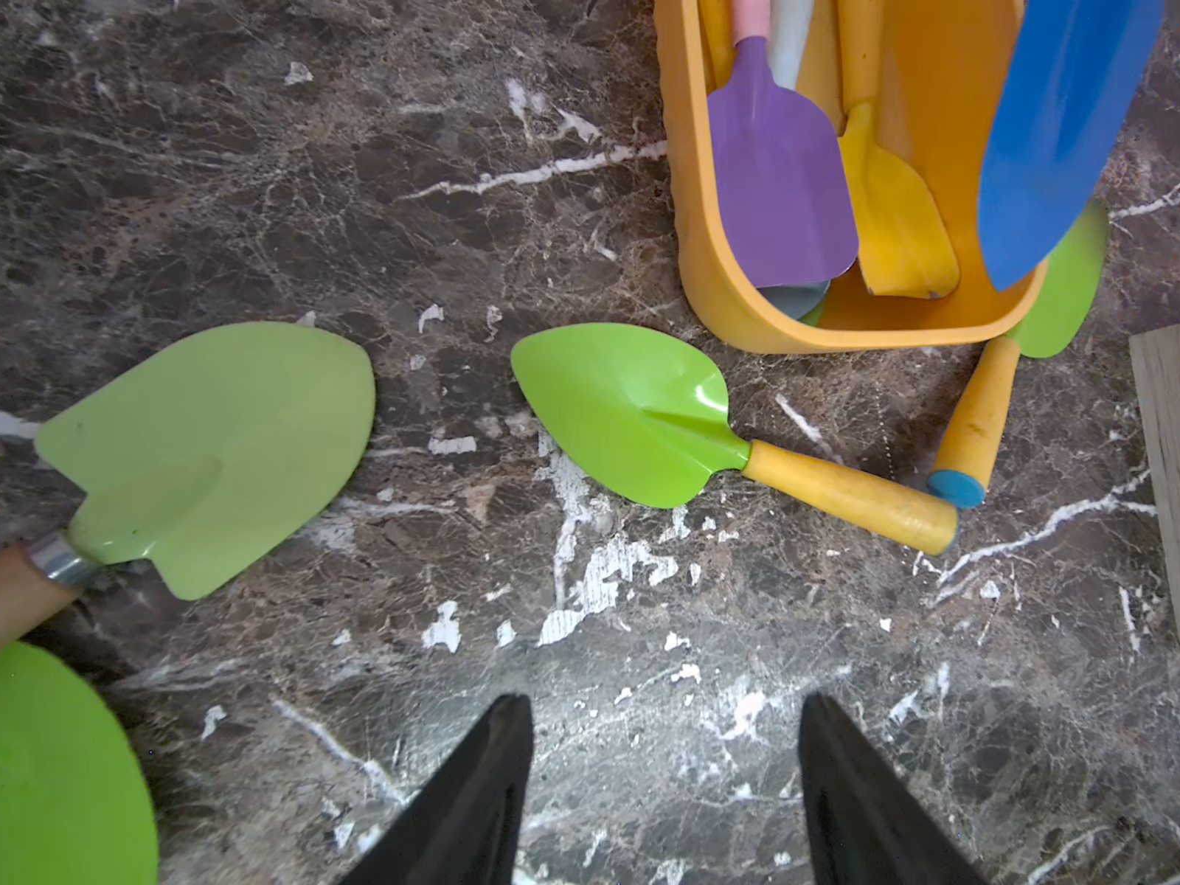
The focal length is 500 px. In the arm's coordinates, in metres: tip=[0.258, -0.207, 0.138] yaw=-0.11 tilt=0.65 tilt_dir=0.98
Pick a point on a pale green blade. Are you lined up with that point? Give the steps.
Pale green blade: at (1046, 330)
Going straight down, the gripper lands at: (567, 594)
Offset right in the image ≈ 0.281 m
Offset up in the image ≈ 0.131 m
Image right, in the arm's axes = (cos(yaw), sin(yaw)) = (cos(-0.11), sin(-0.11)) = (0.994, -0.110)
Image up, in the arm's axes = (-sin(yaw), cos(yaw)) = (0.110, 0.994)
Move = offset right × image right + offset up × image up = 0.281 × (0.994, -0.110) + 0.131 × (0.110, 0.994) = (0.294, 0.099) m
New position = tip + move = (0.258, -0.207) + (0.294, 0.099) = (0.552, -0.108) m
Length of the move = √(0.294² + 0.099²) = 0.310 m
Lined up (within 0.02 m)? 0.310 ≥ 0.02, so no
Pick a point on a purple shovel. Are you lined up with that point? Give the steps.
Purple shovel: at (786, 204)
Going straight down, the gripper lands at: (567, 594)
Offset right in the image ≈ 0.089 m
Offset up in the image ≈ 0.161 m
Image right, in the arm's axes = (cos(yaw), sin(yaw)) = (cos(-0.11), sin(-0.11)) = (0.994, -0.110)
Image up, in the arm's axes = (-sin(yaw), cos(yaw)) = (0.110, 0.994)
Move = offset right × image right + offset up × image up = 0.089 × (0.994, -0.110) + 0.161 × (0.110, 0.994) = (0.106, 0.150) m
New position = tip + move = (0.258, -0.207) + (0.106, 0.150) = (0.364, -0.057) m
Length of the move = √(0.106² + 0.150²) = 0.184 m
Lined up (within 0.02 m)? 0.184 ≥ 0.02, so no
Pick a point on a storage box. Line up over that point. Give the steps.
Storage box: at (943, 81)
Going straight down, the gripper lands at: (567, 594)
Offset right in the image ≈ 0.173 m
Offset up in the image ≈ 0.228 m
Image right, in the arm's axes = (cos(yaw), sin(yaw)) = (cos(-0.11), sin(-0.11)) = (0.994, -0.110)
Image up, in the arm's axes = (-sin(yaw), cos(yaw)) = (0.110, 0.994)
Move = offset right × image right + offset up × image up = 0.173 × (0.994, -0.110) + 0.228 × (0.110, 0.994) = (0.197, 0.208) m
New position = tip + move = (0.258, -0.207) + (0.197, 0.208) = (0.455, 0.001) m
Length of the move = √(0.197² + 0.208²) = 0.286 m
Lined up before moving (within 0.02 m)? 0.286 ≥ 0.02, so no
